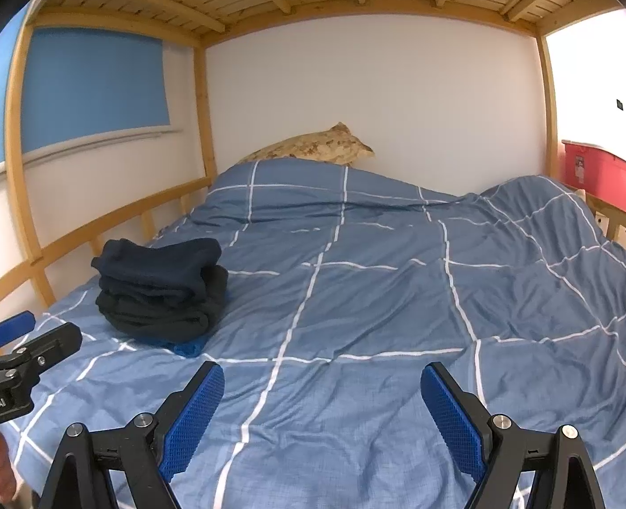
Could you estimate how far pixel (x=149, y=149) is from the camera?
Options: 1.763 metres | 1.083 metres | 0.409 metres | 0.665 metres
1.083 metres
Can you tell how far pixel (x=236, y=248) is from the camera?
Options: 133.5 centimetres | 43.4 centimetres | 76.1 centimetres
76.1 centimetres
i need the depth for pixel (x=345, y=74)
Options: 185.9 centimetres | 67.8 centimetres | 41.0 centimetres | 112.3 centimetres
112.3 centimetres
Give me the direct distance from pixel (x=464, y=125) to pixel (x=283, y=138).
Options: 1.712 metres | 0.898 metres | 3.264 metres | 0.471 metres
0.898 metres
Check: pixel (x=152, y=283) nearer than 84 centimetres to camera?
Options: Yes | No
Yes
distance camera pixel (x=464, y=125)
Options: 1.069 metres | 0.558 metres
1.069 metres
